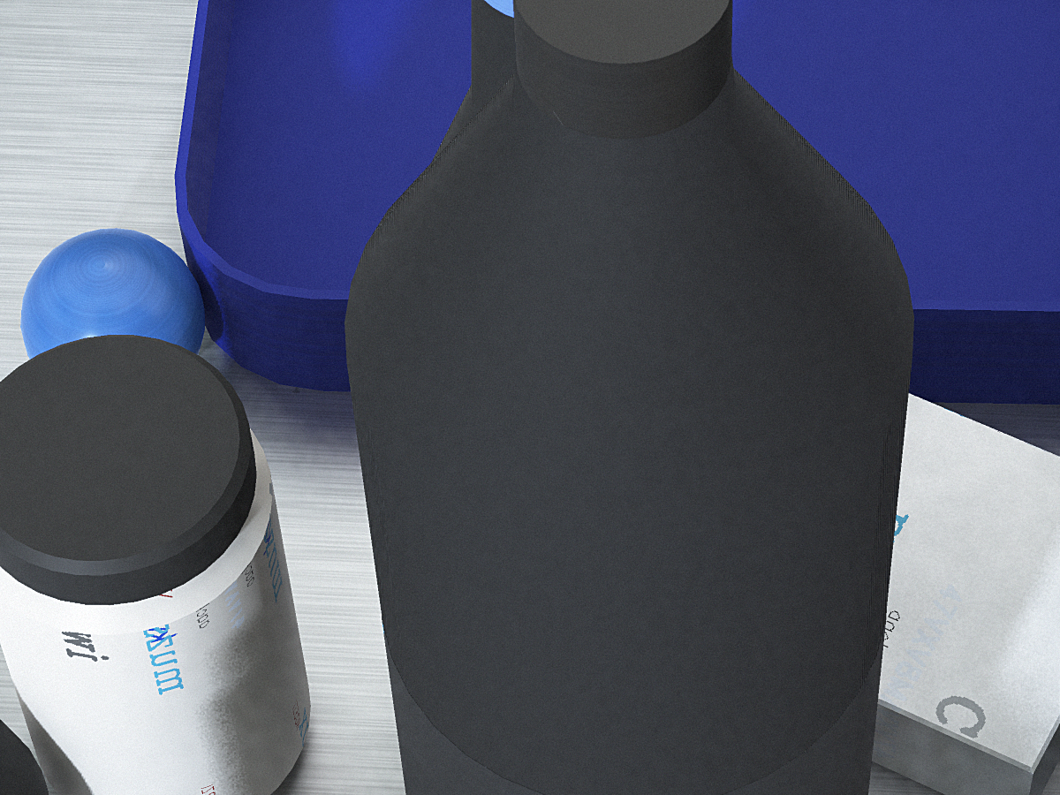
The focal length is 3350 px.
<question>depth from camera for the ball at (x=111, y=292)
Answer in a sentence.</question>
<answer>The photo places the ball at (x=111, y=292) at a depth of 76.4 cm.</answer>
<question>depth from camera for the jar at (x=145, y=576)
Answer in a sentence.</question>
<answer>The photo places the jar at (x=145, y=576) at a depth of 64.3 cm.</answer>
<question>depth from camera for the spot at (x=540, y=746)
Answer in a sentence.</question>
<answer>The photo places the spot at (x=540, y=746) at a depth of 54.6 cm.</answer>
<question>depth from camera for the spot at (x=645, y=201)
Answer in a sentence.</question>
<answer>The photo places the spot at (x=645, y=201) at a depth of 46.7 cm.</answer>
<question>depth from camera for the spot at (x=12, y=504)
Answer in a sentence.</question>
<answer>The photo places the spot at (x=12, y=504) at a depth of 64.7 cm.</answer>
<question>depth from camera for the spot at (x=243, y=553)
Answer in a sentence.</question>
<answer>The photo places the spot at (x=243, y=553) at a depth of 66.1 cm.</answer>
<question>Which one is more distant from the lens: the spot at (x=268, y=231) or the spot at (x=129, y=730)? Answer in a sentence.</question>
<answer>For the spot at (x=268, y=231) versus the spot at (x=129, y=730), the deeper object is the spot at (x=268, y=231).</answer>
